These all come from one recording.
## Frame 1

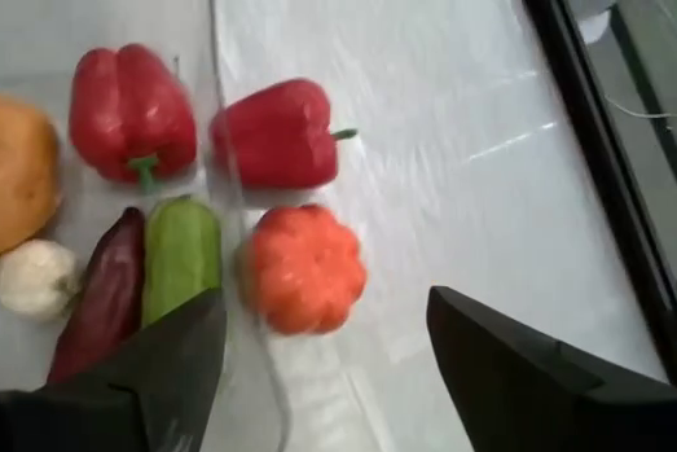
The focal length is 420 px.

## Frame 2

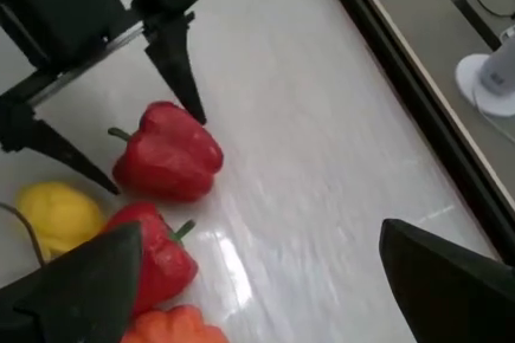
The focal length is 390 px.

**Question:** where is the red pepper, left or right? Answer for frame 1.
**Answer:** left

